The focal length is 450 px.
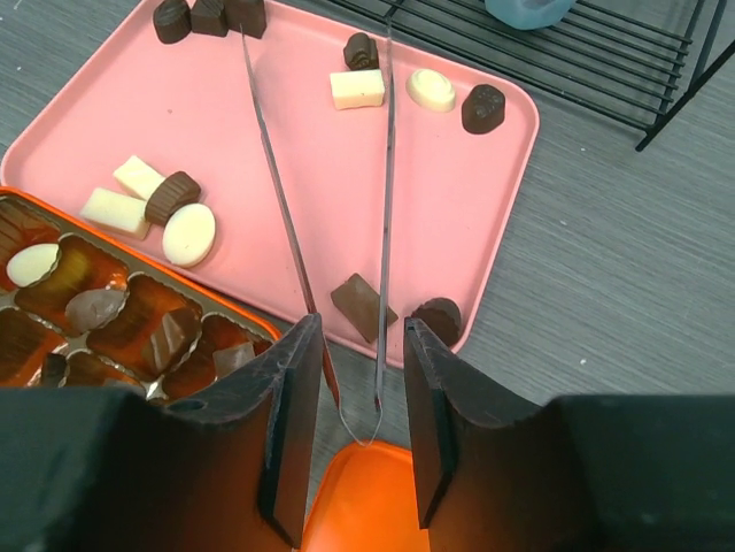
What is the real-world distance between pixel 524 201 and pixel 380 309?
0.416 feet

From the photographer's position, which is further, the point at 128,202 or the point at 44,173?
the point at 44,173

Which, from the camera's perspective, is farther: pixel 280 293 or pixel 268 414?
pixel 280 293

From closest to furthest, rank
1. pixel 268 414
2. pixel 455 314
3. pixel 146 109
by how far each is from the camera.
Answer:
pixel 268 414 < pixel 455 314 < pixel 146 109

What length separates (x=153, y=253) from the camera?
0.264m

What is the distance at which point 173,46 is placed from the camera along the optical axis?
33.1 centimetres

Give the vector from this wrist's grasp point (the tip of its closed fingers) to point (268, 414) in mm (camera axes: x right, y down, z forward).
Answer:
(-13, 4, -77)

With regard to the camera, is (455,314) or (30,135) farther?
(30,135)

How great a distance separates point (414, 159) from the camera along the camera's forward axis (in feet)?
0.992

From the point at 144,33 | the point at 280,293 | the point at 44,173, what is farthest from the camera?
the point at 144,33

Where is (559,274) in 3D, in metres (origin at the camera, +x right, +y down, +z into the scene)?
(0.117, -0.001, 0.276)

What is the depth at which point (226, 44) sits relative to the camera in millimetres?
334

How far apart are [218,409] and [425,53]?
31.6cm

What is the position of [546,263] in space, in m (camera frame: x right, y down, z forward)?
(0.110, -0.007, 0.279)

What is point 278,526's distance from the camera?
3.14 inches

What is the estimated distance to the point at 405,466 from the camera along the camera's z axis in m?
0.229

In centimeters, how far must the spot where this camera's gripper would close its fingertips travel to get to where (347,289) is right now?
10.2

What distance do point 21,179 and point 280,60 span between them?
0.190m

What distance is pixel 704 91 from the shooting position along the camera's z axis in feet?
1.113

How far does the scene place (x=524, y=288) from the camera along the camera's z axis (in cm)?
27.2

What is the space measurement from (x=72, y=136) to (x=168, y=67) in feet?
0.270

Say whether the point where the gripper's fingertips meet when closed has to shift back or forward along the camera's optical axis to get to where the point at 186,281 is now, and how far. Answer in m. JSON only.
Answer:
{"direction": "forward", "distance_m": 0.059}

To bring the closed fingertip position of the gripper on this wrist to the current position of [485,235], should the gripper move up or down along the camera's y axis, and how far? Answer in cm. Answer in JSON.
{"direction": "up", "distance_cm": 4.3}

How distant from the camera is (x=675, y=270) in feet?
0.919

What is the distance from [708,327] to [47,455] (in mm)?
327

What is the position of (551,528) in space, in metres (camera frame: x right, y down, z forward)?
(0.016, 0.022, 0.039)

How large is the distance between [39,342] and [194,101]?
0.183 m
